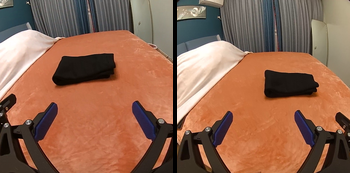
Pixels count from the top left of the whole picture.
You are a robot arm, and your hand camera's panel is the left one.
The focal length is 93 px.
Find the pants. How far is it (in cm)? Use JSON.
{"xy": [85, 68], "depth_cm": 47.2}
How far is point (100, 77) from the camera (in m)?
0.447
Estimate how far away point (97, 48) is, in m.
0.823
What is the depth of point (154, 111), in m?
0.257
